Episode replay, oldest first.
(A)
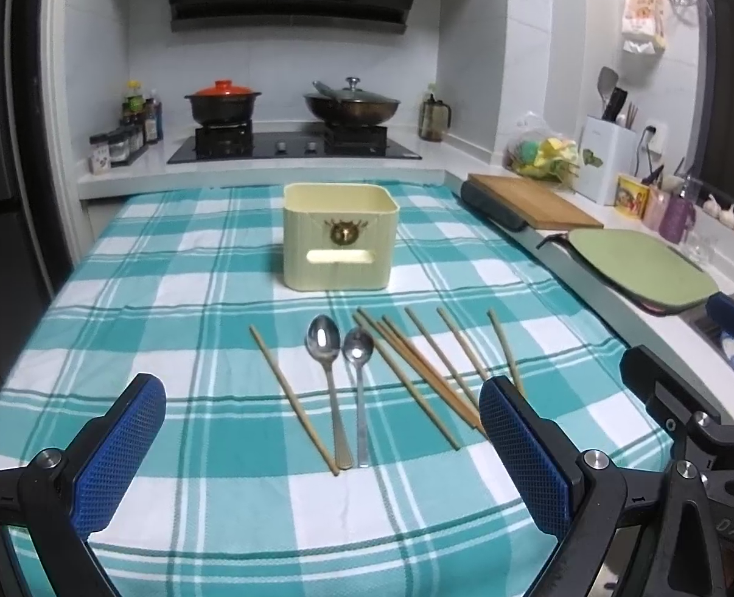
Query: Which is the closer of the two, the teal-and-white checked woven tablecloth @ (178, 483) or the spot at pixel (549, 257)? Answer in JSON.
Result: {"result": "teal-and-white checked woven tablecloth @ (178, 483)"}
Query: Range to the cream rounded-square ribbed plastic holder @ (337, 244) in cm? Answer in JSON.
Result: {"result_cm": 50.6}
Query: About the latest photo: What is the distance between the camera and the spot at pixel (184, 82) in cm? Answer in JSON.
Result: {"result_cm": 112.9}
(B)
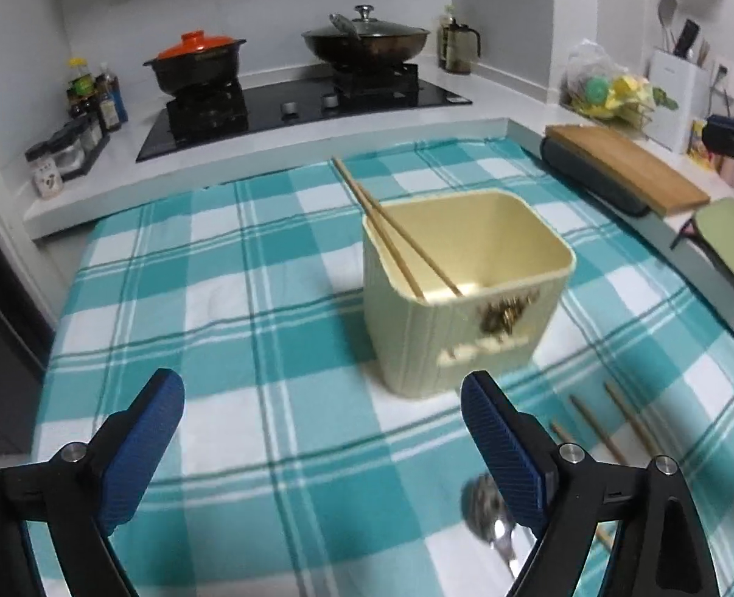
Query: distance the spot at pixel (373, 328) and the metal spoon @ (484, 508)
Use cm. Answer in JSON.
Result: {"result_cm": 19.0}
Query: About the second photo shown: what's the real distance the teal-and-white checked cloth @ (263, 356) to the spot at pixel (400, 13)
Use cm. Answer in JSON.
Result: {"result_cm": 117.8}
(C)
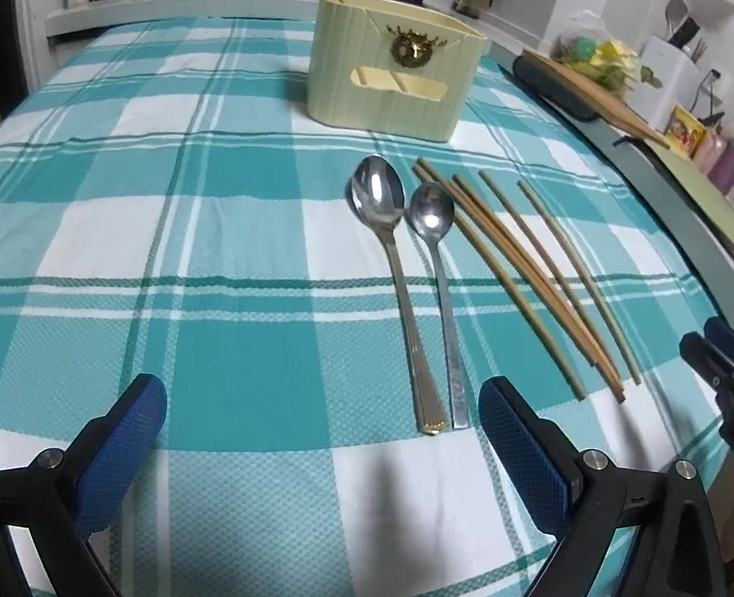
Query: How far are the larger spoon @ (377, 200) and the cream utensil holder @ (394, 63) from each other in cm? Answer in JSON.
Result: {"result_cm": 14.9}
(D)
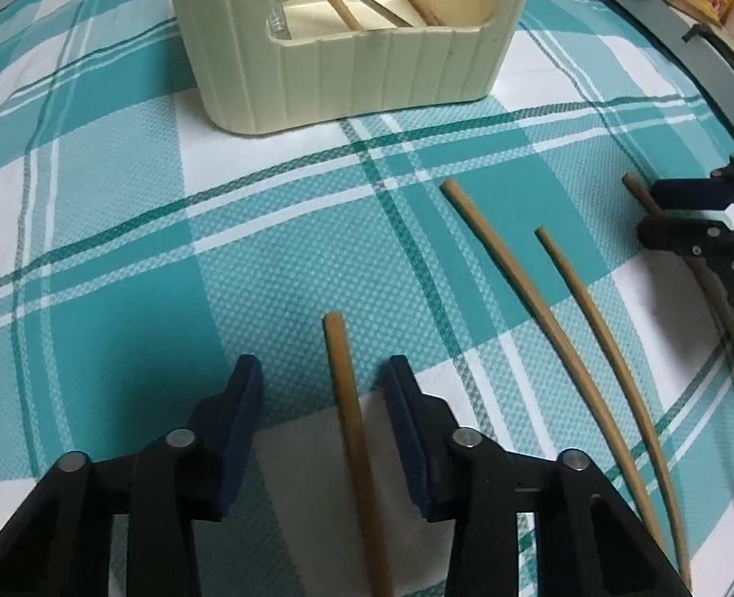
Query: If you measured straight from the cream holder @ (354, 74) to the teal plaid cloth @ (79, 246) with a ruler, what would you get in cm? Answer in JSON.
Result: {"result_cm": 14.1}
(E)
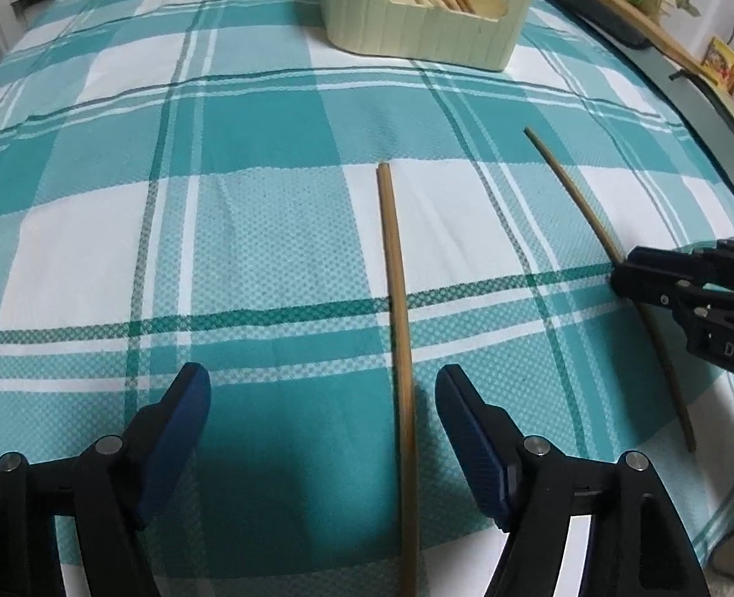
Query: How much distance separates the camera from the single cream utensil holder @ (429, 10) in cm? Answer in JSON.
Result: {"result_cm": 20.7}
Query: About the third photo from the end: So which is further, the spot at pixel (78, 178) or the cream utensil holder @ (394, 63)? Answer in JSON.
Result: {"result": "cream utensil holder @ (394, 63)"}
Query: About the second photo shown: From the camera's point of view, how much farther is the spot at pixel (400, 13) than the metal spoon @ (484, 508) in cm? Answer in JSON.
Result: {"result_cm": 73.2}
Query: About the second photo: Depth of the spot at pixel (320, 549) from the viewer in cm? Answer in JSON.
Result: {"result_cm": 23.2}
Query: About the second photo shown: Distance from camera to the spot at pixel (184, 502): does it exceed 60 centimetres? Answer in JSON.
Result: {"result": false}
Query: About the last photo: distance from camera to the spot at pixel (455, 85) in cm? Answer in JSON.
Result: {"result_cm": 23.5}
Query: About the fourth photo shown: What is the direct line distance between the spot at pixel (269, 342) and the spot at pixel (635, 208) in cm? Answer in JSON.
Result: {"result_cm": 20.0}
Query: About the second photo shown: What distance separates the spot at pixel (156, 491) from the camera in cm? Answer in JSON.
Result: {"result_cm": 25.0}
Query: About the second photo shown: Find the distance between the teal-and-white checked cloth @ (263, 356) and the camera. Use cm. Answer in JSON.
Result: {"result_cm": 35.9}
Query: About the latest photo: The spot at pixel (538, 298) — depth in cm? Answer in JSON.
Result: {"result_cm": 16.4}
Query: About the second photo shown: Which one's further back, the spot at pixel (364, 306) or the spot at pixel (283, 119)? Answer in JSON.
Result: {"result": "spot at pixel (283, 119)"}
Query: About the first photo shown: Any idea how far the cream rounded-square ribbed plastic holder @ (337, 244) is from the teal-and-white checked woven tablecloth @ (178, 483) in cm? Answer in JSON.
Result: {"result_cm": 35.7}
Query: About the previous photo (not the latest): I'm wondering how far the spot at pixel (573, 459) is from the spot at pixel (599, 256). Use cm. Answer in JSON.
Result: {"result_cm": 11.4}
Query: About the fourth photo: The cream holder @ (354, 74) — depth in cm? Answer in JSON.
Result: {"result_cm": 13.7}
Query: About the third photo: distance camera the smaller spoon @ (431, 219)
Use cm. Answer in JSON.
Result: {"result_cm": 26.1}
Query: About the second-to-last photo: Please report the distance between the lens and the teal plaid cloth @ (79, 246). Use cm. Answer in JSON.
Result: {"result_cm": 12.7}
